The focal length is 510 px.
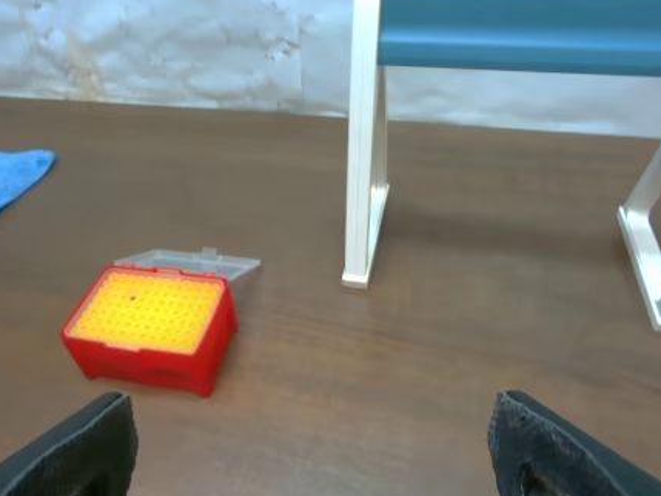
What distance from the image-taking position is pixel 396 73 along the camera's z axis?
2.322 feet

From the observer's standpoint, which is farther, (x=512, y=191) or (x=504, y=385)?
(x=512, y=191)

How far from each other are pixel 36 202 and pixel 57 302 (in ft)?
0.652

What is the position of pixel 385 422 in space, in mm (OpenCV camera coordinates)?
(43, 138, 399)

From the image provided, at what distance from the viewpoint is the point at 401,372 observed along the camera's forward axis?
434 mm

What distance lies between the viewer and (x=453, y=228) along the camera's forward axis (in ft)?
1.867

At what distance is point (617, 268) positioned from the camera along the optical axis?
20.24 inches

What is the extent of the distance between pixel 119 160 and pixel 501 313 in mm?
542

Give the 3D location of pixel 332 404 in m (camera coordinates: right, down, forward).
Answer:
(0.001, 0.128, 0.413)

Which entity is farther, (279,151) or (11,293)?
(279,151)

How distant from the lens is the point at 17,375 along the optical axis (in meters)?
0.443

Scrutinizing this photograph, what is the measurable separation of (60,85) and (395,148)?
58.8cm

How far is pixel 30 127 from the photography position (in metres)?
0.787

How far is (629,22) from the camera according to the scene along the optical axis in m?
0.363

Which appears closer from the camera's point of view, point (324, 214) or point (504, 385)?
point (504, 385)

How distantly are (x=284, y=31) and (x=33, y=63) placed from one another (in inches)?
17.96

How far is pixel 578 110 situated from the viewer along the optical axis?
2.241 feet

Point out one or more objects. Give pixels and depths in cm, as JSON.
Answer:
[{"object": "off-white wall", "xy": [130, 33], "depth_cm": 75.7}]
